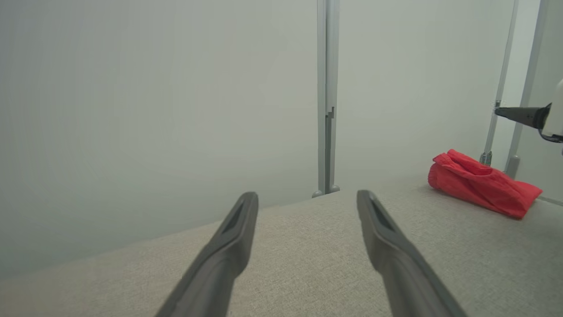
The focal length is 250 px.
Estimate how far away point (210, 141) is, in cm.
60.0
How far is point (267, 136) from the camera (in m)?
0.669
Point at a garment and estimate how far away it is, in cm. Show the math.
Location: (482, 184)
Edges: (474, 204), (491, 167)
Apparent size = √((491 - 474)² + (204 - 167)²) = 41 px
Physical size ≈ 6.4 cm
Distance from the camera = focal length · physical size / apparent size = 250 · 6.4 / 41 = 39.0 cm
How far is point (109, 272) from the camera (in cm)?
26.8
